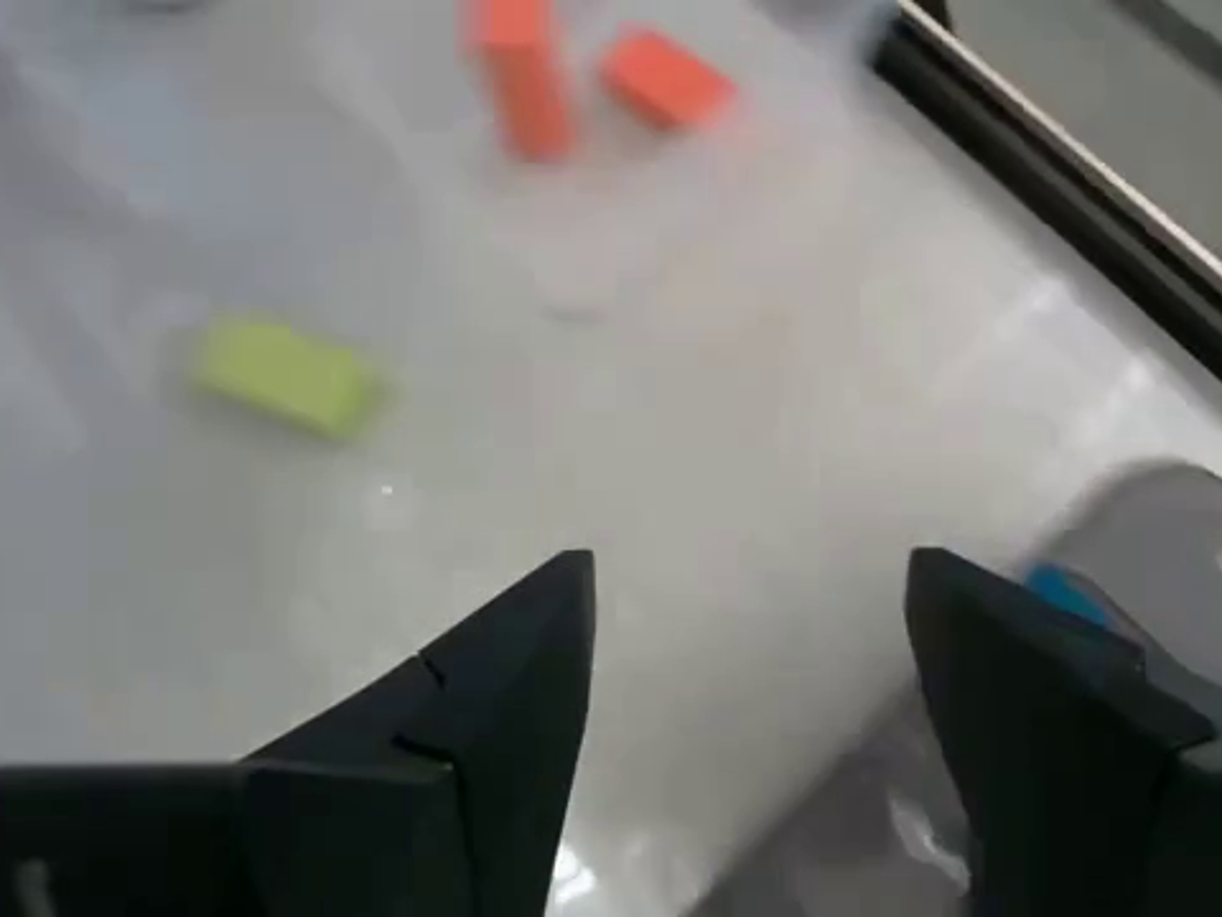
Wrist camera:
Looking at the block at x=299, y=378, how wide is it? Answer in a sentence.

Measured across, the block at x=299, y=378 comes to 3 cm.

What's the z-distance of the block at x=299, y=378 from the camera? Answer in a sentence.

Looking through the camera, the block at x=299, y=378 is about 30 cm away.

